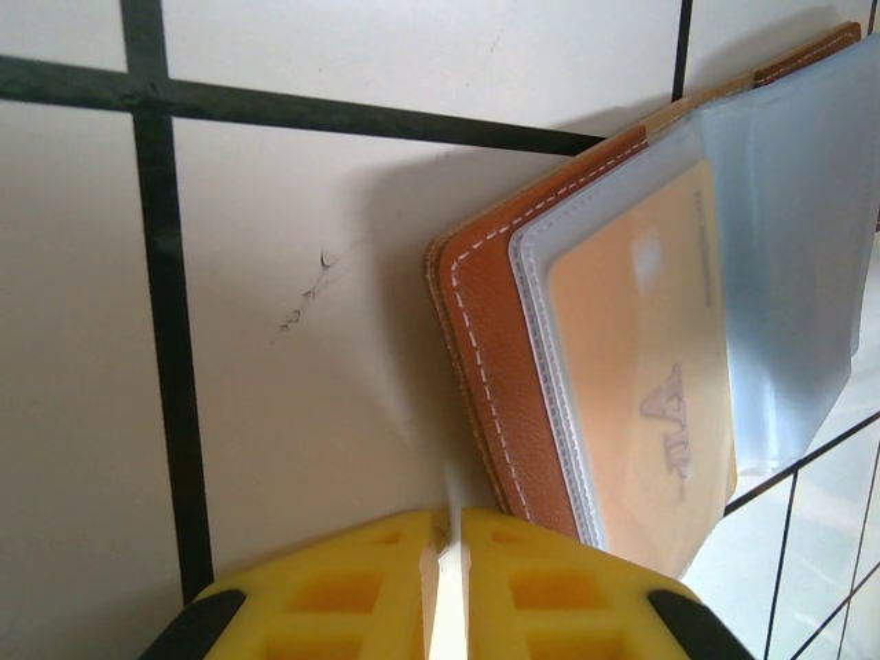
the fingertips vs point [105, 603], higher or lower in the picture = higher
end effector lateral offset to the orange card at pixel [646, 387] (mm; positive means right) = 38
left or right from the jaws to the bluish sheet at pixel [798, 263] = right
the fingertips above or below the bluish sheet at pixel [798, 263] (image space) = below
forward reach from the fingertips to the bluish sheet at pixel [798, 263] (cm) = 5.8
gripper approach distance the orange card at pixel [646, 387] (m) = 0.018
